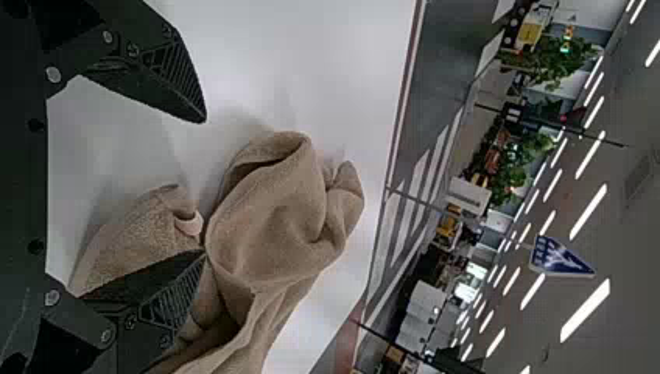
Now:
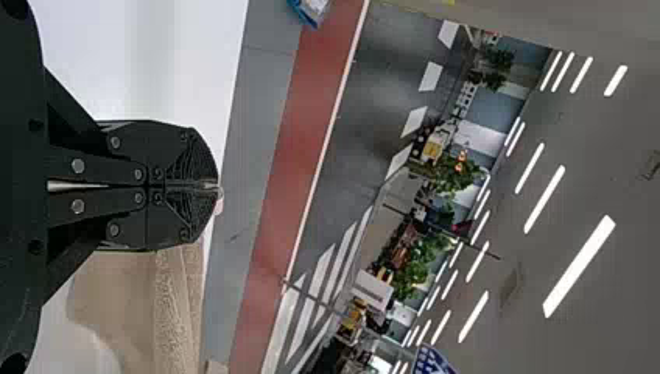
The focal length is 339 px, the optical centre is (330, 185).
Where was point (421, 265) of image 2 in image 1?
[517, 168]
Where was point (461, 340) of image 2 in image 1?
[572, 239]
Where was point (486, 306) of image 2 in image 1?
[604, 200]
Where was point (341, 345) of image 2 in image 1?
[439, 251]
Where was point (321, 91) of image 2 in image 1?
out of view
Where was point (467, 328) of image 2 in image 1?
[579, 225]
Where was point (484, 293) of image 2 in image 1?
[602, 187]
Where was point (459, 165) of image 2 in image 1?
[566, 46]
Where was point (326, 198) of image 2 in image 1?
[419, 100]
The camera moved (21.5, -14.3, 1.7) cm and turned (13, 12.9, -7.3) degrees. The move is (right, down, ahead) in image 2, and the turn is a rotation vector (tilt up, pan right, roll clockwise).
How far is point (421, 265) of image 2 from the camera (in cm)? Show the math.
Same point in image 1: (517, 168)
Lens distortion: small
Without the rotation = (517, 168) rotated by (-13, -12.9, 7.3) degrees = (426, 262)
Disparity in x = 426 − 421 = 5 px, too small to triangulate
Estimated depth ≈ 1167.9 cm
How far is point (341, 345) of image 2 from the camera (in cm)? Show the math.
Same point in image 1: (439, 251)
Lens distortion: small
Without the rotation = (439, 251) rotated by (-13, -12.9, 7.3) degrees = (350, 340)
Disparity in x = 350 − 341 = 9 px, too small to triangulate
Estimated depth ≈ 937.2 cm
